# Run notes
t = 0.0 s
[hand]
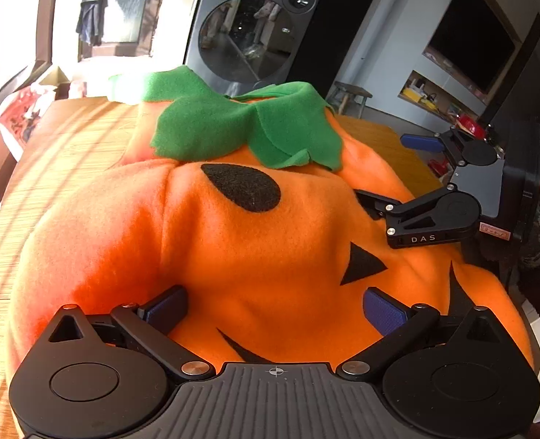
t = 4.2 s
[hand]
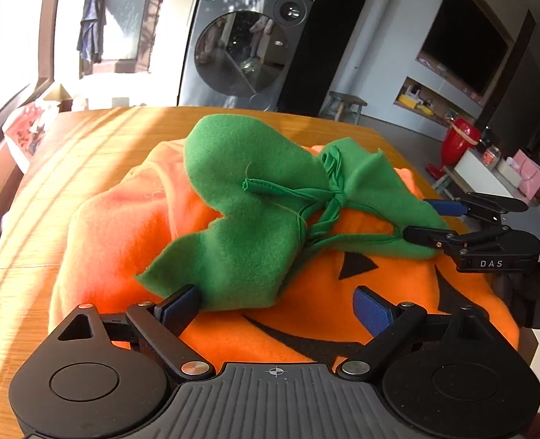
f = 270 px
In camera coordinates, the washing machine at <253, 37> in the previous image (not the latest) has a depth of 1.28 meters.
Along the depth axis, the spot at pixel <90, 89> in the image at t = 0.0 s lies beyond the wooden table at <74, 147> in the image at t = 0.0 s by 1.06 meters.
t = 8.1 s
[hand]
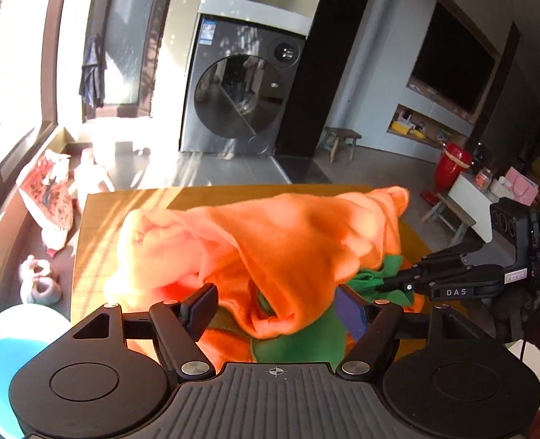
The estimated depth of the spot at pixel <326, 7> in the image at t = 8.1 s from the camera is 1.28 meters.
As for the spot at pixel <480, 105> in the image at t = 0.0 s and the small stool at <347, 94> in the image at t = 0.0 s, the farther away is the spot at pixel <480, 105> in the image at t = 0.0 s.
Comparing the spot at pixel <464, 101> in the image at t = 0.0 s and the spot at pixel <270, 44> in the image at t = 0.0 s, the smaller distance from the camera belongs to the spot at pixel <270, 44> in the image at t = 0.0 s.
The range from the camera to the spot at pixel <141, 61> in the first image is 1.28 meters.
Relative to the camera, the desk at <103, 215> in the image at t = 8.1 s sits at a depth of 0.36 meters.
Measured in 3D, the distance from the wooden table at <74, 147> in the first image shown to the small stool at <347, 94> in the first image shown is 1.87 meters.
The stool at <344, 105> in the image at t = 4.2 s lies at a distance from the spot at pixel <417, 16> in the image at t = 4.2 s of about 1.12 meters.
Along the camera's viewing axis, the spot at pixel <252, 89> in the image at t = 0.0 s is 1.56 meters out.
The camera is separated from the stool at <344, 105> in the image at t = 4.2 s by 1.86 meters.
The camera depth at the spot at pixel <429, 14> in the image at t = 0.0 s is 1.43 meters.
